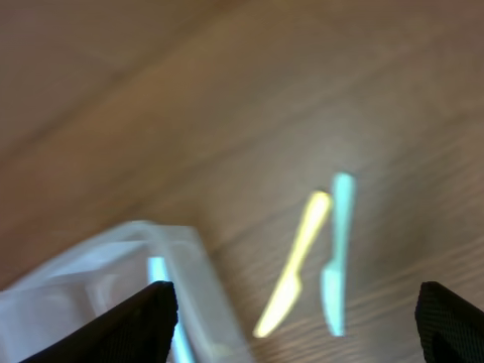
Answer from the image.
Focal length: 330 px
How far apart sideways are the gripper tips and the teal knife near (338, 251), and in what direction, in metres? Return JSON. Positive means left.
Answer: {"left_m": -0.050}
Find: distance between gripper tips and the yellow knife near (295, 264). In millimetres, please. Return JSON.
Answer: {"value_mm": 276}
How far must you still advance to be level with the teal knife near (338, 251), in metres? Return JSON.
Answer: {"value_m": 0.221}
